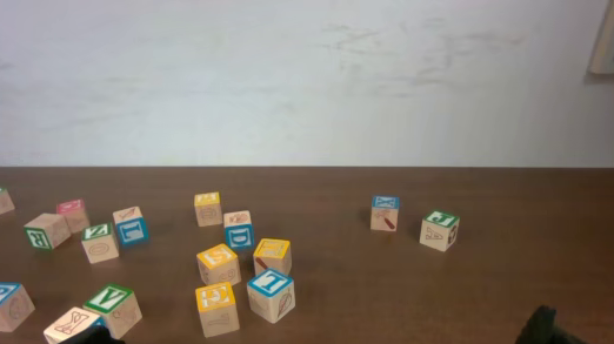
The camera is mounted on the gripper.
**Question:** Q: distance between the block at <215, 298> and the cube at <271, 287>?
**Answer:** approximately 4.7 cm

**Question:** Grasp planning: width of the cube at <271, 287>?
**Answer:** approximately 4.4 cm

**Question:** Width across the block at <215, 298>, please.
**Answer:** approximately 3.0 cm

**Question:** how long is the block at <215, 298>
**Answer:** approximately 4.2 cm

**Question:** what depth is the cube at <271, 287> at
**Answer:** approximately 32.6 cm

